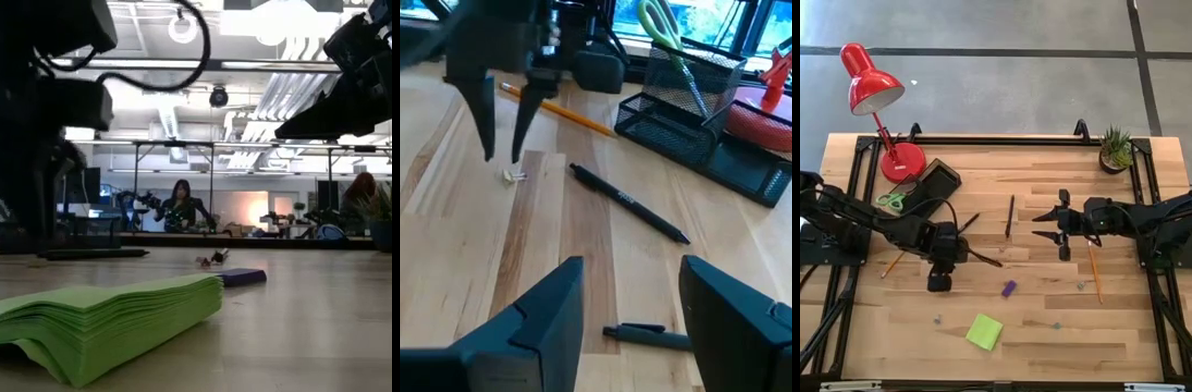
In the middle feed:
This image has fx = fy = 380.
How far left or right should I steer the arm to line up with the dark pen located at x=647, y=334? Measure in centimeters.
2 right
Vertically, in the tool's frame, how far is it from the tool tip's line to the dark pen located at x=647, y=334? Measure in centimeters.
11 down
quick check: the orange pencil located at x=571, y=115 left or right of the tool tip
left
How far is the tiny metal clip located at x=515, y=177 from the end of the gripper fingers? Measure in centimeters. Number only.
28
